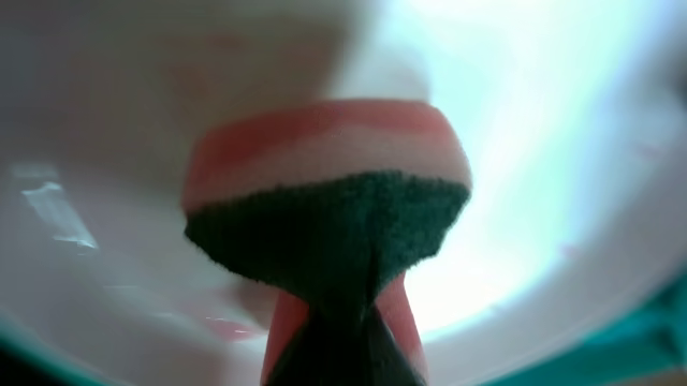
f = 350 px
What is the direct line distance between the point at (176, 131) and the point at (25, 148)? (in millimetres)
32
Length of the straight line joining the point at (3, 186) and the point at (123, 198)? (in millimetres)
24
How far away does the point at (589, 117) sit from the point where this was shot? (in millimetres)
88
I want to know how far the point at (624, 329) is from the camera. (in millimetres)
174
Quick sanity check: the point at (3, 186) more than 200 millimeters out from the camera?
no
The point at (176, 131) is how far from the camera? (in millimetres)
77
